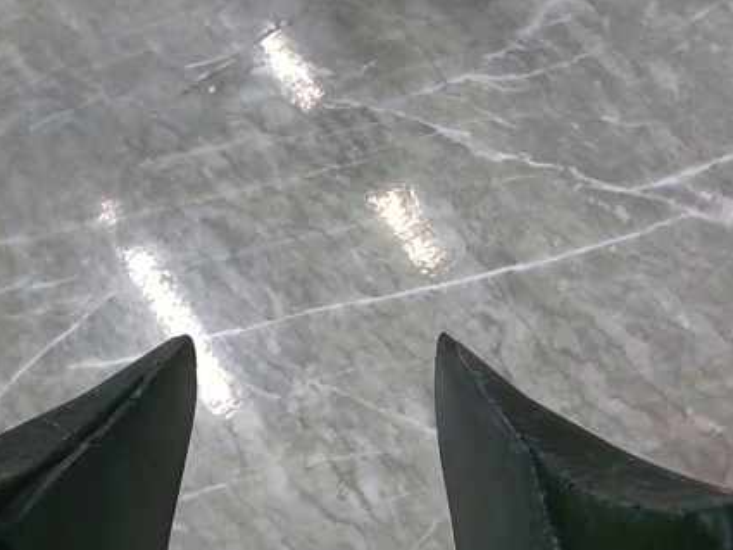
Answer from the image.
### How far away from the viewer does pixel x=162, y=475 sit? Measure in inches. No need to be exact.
5 inches

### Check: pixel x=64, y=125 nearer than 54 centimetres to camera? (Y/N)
Y

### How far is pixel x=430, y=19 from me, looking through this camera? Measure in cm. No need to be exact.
37 centimetres

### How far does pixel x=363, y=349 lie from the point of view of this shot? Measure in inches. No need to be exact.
14 inches

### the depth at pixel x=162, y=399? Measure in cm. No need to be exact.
12 centimetres

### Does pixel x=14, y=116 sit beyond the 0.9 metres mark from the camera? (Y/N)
N

